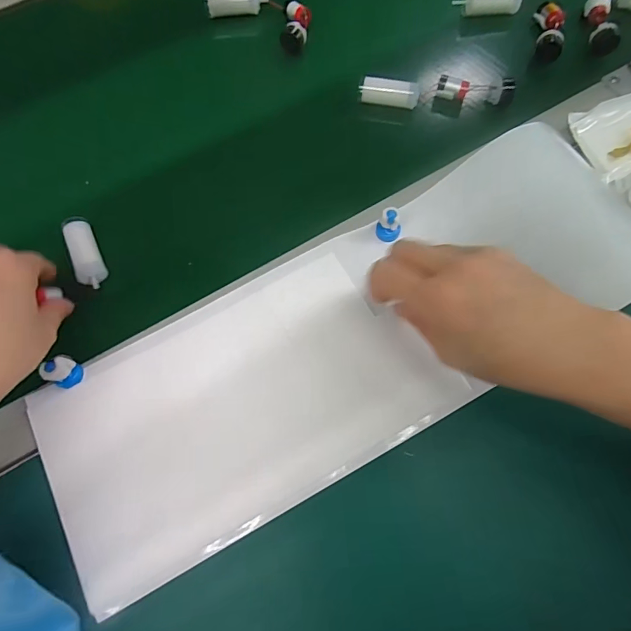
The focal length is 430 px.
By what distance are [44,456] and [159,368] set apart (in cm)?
9.0

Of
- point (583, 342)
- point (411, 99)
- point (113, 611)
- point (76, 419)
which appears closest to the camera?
point (583, 342)

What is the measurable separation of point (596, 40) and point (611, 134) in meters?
0.109

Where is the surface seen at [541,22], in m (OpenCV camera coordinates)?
(0.212, -0.276, 0.402)

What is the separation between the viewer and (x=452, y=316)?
0.722ft

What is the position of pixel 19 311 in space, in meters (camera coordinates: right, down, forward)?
(-0.169, -0.002, 0.244)

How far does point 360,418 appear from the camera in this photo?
282mm

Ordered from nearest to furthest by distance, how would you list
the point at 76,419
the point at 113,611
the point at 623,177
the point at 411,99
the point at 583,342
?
the point at 583,342, the point at 113,611, the point at 76,419, the point at 623,177, the point at 411,99

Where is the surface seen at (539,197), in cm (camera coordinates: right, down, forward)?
(16.2, -8.5, 30.8)

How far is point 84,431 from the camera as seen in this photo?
0.287 m

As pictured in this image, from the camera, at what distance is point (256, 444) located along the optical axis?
280 mm

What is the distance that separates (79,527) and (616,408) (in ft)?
1.012

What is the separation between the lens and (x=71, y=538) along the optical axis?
0.263m

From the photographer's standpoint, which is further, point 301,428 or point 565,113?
point 565,113

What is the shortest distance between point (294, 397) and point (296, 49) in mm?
333

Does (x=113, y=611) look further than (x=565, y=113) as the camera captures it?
No

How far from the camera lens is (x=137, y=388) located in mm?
297

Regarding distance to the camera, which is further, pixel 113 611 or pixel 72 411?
pixel 72 411

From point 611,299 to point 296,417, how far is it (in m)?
0.218

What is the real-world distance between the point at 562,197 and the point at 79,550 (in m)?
0.394

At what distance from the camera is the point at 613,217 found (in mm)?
285

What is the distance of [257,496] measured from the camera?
27.0 cm

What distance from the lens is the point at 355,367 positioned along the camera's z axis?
28.9 centimetres
